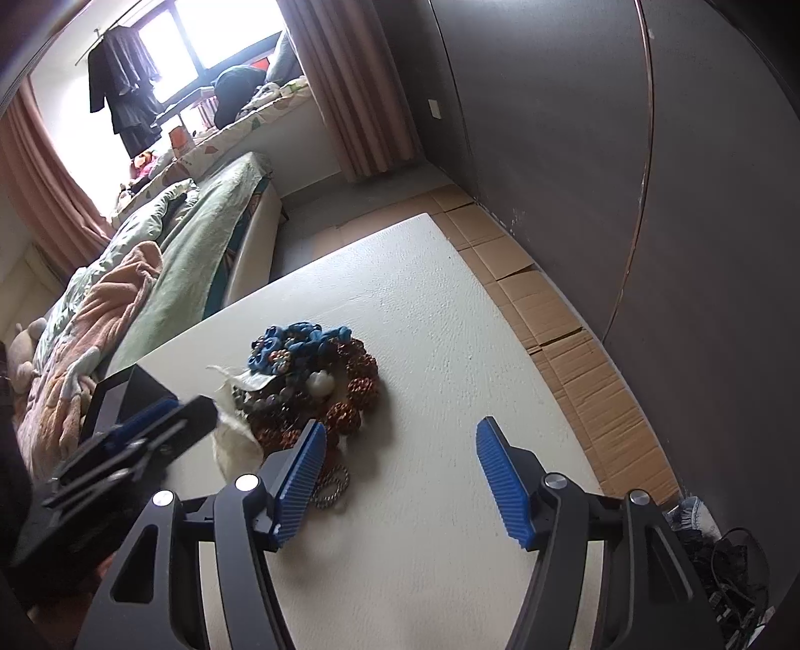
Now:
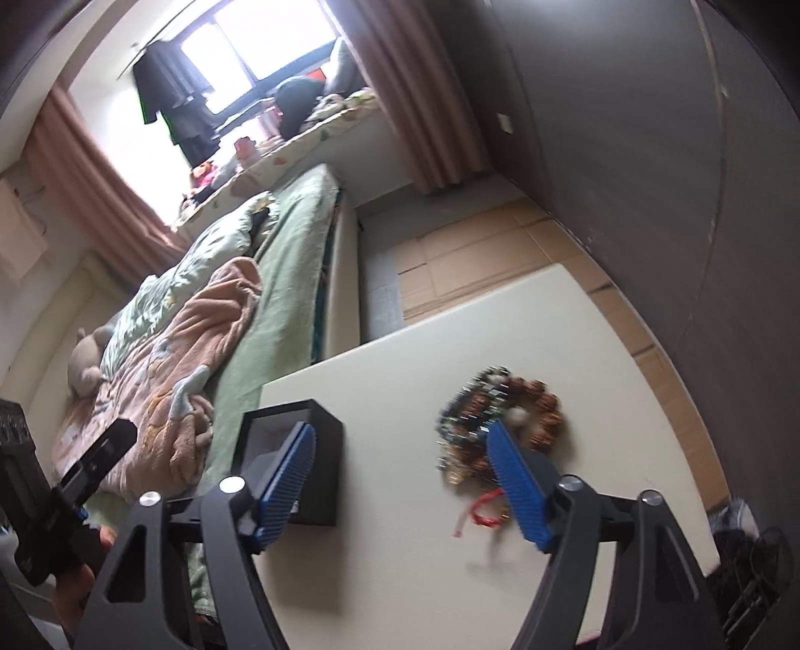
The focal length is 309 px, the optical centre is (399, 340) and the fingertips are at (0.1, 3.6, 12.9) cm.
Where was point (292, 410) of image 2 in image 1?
[126, 378]
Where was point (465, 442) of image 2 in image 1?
[253, 410]
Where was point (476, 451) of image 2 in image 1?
[262, 420]
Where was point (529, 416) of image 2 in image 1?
[335, 383]
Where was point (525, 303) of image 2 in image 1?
[380, 253]
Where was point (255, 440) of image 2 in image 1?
[105, 411]
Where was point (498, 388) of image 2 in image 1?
[302, 346]
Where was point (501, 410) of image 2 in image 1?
[302, 374]
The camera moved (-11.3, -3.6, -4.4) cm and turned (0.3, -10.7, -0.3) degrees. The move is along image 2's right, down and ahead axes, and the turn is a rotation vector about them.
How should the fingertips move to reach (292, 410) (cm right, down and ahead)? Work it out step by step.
Same point in image 1: (126, 378)
Lens distortion: too large to triangulate
Depth by eye: about 30.8 cm
Right of the camera: about -11.4 cm
Down from the camera: about 7.4 cm
Offset = (right, down, depth) - fingertips = (-11.4, 7.4, 30.8) - (0.1, 3.6, 12.9) = (-11.5, 3.8, 17.9) cm
Between the fingers? no
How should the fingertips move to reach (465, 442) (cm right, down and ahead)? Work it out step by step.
Same point in image 1: (253, 410)
Lens distortion: too large to triangulate
Depth by eye: about 23.6 cm
Right of the camera: about 5.4 cm
Down from the camera: about 8.2 cm
Offset = (right, down, depth) - fingertips = (5.4, 8.2, 23.6) - (0.1, 3.6, 12.9) = (5.3, 4.6, 10.7) cm
Between the fingers? no
